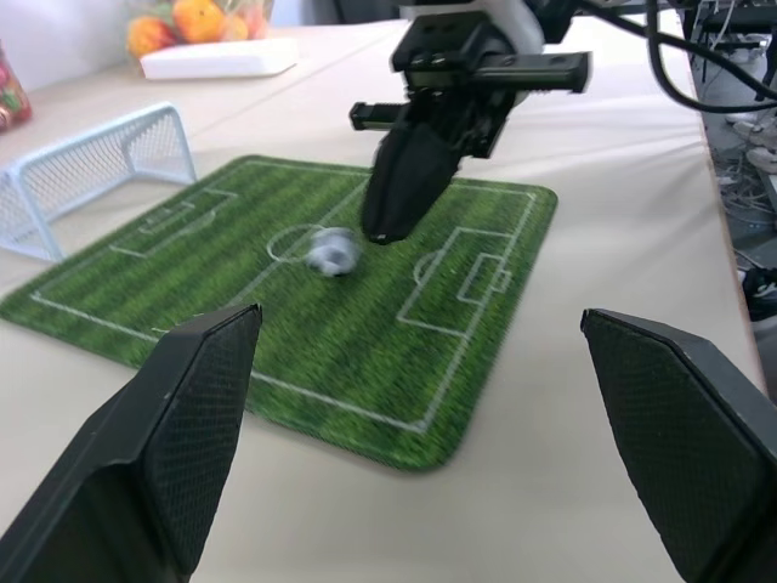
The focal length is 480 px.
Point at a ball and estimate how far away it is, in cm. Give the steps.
Pixel: (330, 254)
Endpoints: (307, 252), (359, 252)
Size in pixels = 359 - 307 = 52 px
Real size ≈ 2.5 cm
Distance from the camera = focal length * real size / size in pixels = 480 * 2.5 / 52 = 23.1 cm
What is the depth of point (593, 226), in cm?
25.0
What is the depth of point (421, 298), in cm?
20.7
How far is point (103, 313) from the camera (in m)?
0.221
